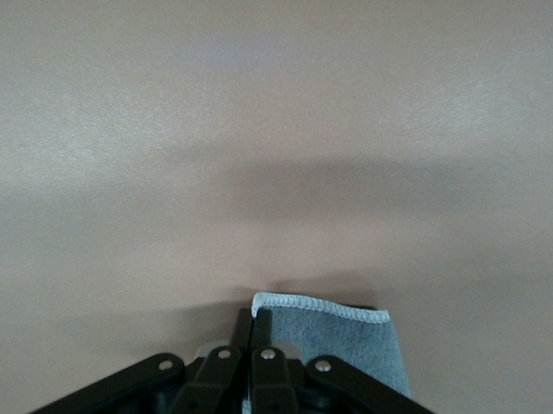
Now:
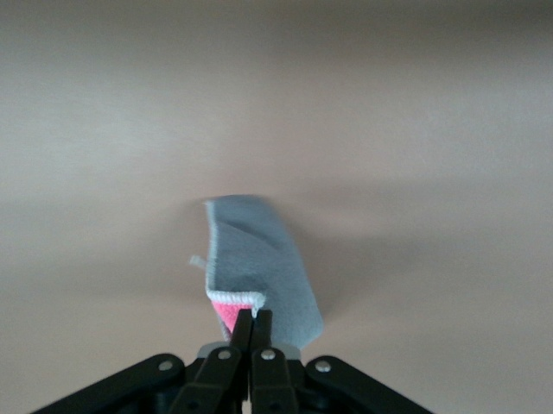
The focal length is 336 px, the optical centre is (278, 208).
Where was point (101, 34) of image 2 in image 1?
out of view
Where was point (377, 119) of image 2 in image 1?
[467, 46]
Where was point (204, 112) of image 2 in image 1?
[49, 33]
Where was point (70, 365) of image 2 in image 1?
out of view
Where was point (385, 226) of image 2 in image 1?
[482, 292]
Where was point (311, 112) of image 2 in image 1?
[311, 30]
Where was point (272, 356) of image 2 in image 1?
on the gripper
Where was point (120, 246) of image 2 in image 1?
out of view
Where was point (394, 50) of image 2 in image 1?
out of view
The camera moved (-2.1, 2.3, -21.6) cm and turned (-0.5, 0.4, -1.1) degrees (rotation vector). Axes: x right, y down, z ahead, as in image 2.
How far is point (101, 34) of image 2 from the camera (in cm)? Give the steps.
Match in image 1: out of view, so can't triangulate
Depth ≈ 34.6 cm
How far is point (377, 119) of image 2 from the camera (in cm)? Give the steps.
Match in image 1: (467, 46)
Lens distortion: small
Without the rotation = (467, 46) rotated by (0.5, -0.4, 1.1) degrees = (468, 47)
Disparity in x = 468 - 377 = 91 px
Pixels from centre = 468 - 278 = 190 px
Depth = (focal length * move right - pixels from centre * move ahead) / disparity = (336 * (-2.1) - 190 * (-21.6)) / 91 = (-705.6 - (-4104)) / 91 = 3398.4 / 91 = 37.3 cm
